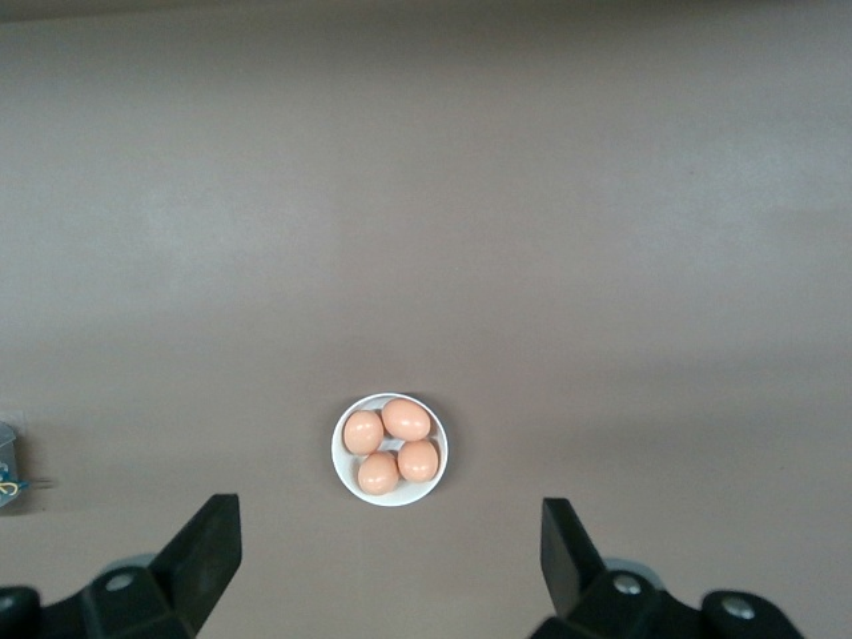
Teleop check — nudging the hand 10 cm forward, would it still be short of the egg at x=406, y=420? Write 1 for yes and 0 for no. 1
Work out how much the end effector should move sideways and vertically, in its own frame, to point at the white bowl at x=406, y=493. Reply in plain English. In gripper coordinates, pointing the fingers straight at the white bowl at x=406, y=493 calls for a shift of 0.9 cm to the left and 16.0 cm down.
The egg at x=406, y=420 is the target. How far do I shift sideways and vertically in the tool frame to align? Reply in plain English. In the end effector's frame, pointing the fingers straight at the egg at x=406, y=420 calls for a shift of 0.9 cm to the left and 8.1 cm down.
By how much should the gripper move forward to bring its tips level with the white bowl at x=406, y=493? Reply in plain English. The white bowl at x=406, y=493 lies ahead of the gripper tips, along the gripper axis, by 35.4 cm.
